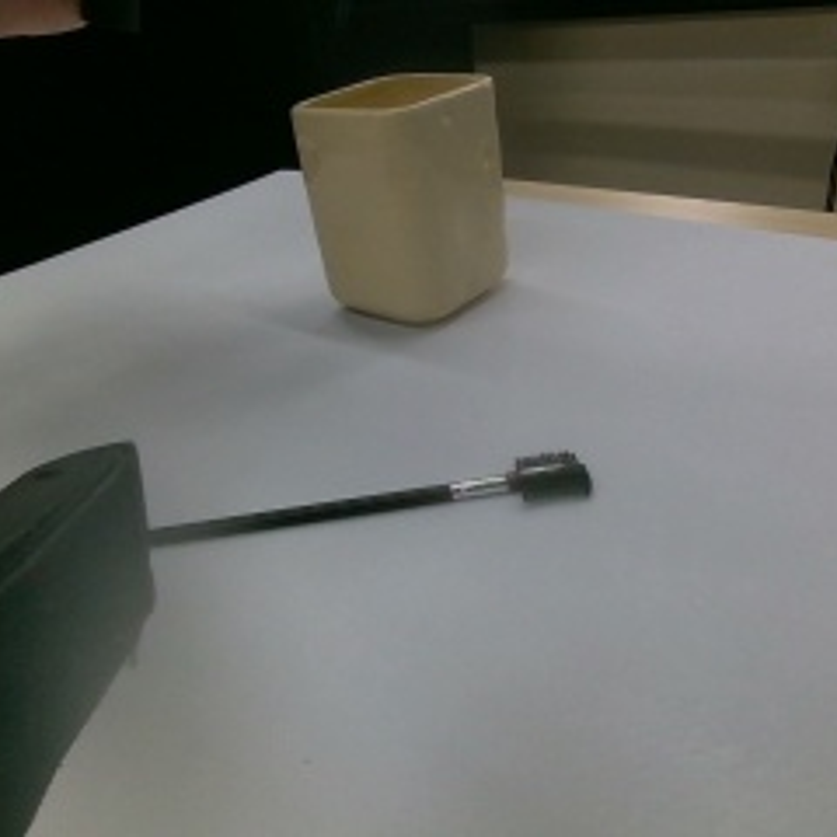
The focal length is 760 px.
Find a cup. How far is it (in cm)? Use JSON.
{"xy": [399, 134], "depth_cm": 34.0}
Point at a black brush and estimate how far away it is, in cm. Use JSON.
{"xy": [545, 476], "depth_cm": 27.4}
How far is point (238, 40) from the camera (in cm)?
103.9
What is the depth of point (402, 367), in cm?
36.4
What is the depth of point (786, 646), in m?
0.203
